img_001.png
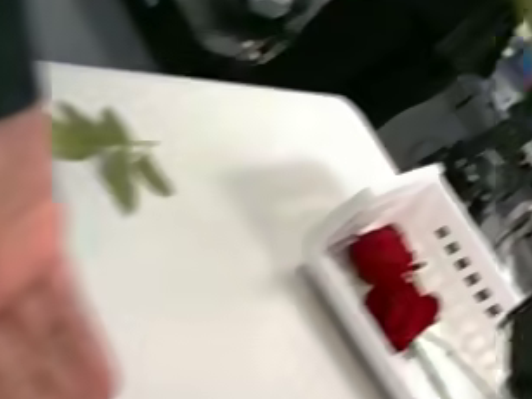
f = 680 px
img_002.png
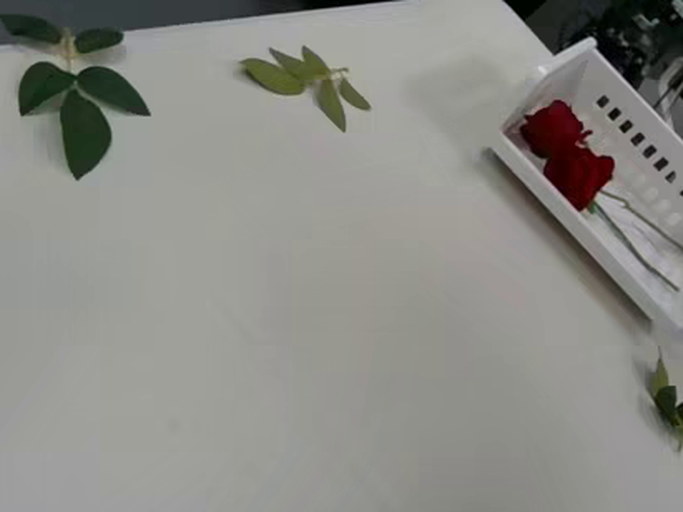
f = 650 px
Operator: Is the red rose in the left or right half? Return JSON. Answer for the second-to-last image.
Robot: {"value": "right"}
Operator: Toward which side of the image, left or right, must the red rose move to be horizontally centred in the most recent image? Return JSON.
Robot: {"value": "left"}
